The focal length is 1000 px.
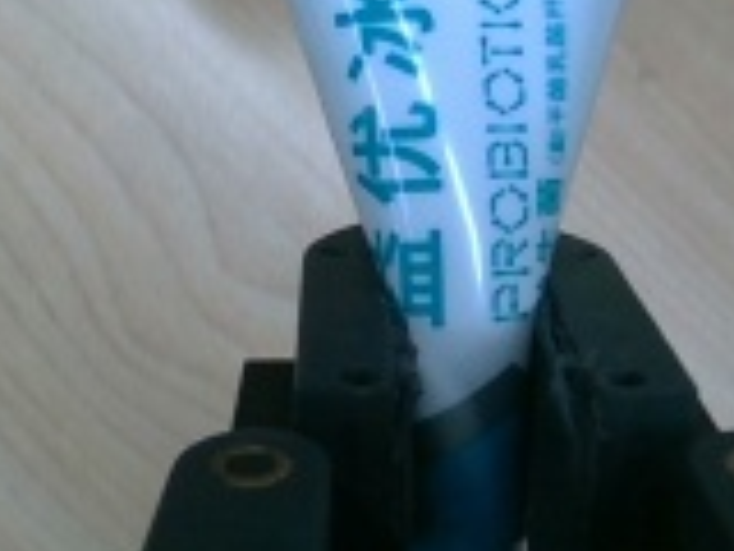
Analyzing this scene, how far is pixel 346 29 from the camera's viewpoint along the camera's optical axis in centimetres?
8.0

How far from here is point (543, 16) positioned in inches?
3.12

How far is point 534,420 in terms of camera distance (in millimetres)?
90

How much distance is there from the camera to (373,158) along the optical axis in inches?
3.27

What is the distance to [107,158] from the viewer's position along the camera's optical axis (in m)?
0.221

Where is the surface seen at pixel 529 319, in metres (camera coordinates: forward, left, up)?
(0.089, -0.014, -0.004)

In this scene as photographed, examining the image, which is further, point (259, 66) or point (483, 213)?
point (259, 66)

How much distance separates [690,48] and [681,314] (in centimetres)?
6.0

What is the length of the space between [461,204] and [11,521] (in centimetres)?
16.3

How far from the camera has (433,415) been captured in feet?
0.293

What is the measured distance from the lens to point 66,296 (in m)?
0.217

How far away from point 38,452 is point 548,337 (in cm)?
15.6

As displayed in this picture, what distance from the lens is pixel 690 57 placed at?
0.728 ft

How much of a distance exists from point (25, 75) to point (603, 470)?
0.185 metres

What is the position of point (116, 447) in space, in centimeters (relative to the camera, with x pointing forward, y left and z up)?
(21.3, 5.3, -3.7)

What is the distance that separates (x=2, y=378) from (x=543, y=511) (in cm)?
15.9

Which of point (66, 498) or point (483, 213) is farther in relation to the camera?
point (66, 498)

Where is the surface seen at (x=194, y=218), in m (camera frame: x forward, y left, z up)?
(0.219, 0.038, 0.013)

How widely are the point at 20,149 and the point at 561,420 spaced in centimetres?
17.3

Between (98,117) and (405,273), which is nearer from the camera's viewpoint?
(405,273)

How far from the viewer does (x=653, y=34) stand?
223 mm
